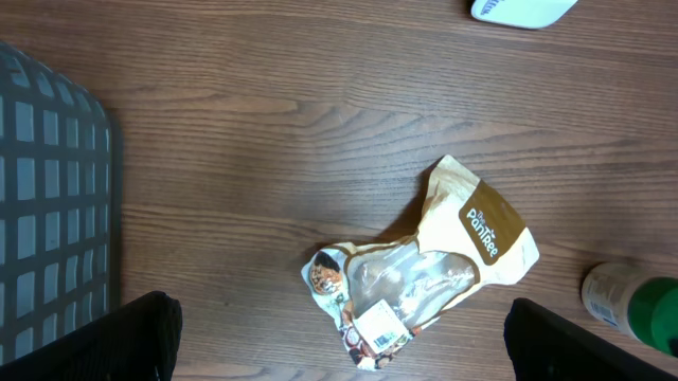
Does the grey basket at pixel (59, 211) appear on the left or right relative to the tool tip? left
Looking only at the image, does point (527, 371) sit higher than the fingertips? no
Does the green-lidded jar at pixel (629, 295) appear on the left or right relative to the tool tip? right
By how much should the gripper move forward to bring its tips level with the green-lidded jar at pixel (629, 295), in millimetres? approximately 176 mm
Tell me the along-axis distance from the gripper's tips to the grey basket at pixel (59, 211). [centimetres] approximately 13.8 cm
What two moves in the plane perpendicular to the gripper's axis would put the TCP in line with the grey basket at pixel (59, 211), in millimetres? 197 mm left and 45 mm down
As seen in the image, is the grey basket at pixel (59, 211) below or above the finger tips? above
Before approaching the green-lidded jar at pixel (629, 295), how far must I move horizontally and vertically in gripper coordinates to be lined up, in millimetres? 274 mm right and 158 mm down
